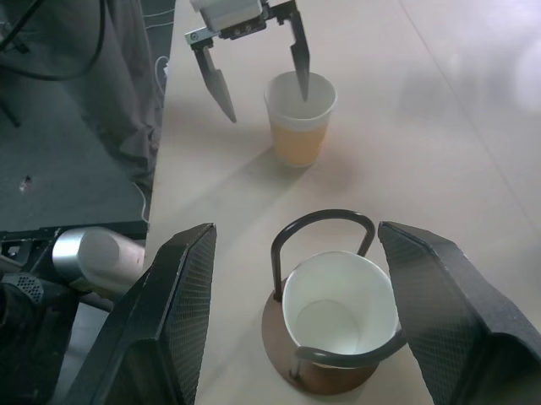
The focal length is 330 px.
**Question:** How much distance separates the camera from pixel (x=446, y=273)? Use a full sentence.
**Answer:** The camera sees pixel (x=446, y=273) at a depth of 0.069 metres.

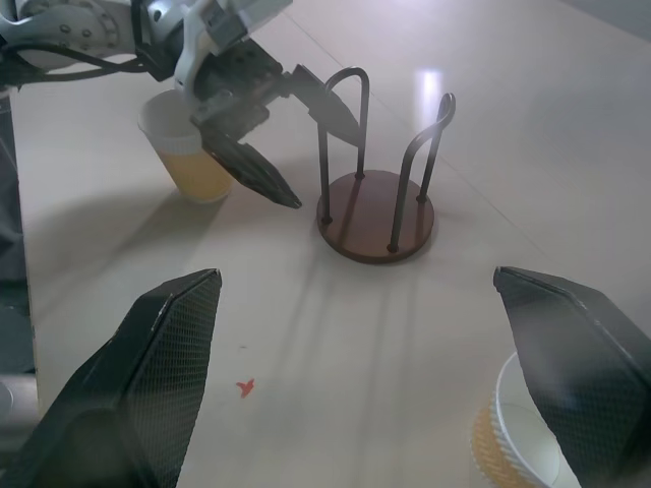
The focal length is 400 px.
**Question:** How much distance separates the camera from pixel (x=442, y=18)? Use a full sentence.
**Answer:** The camera sees pixel (x=442, y=18) at a depth of 0.609 metres.

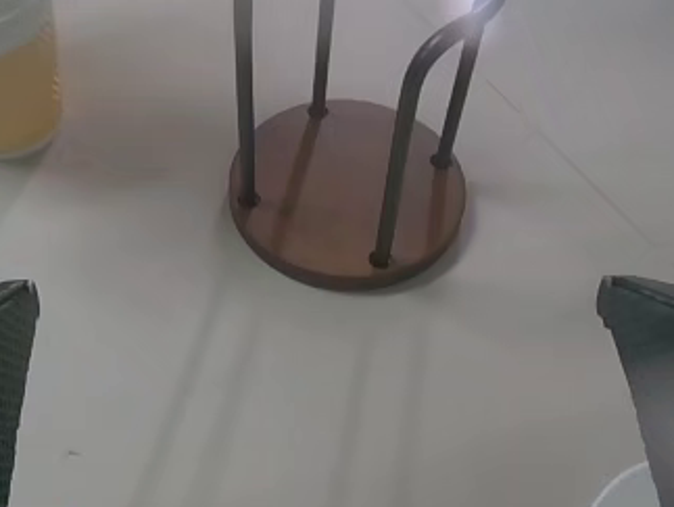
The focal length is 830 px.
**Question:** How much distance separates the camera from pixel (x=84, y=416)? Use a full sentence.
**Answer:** The camera sees pixel (x=84, y=416) at a depth of 0.297 metres.

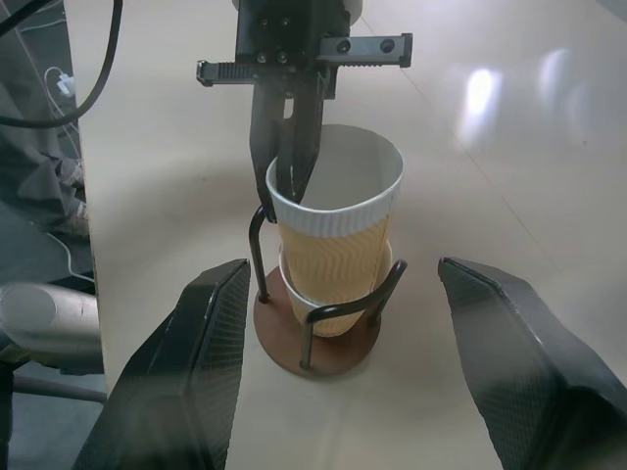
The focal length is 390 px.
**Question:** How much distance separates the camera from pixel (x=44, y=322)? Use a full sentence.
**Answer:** The camera sees pixel (x=44, y=322) at a depth of 0.441 metres.

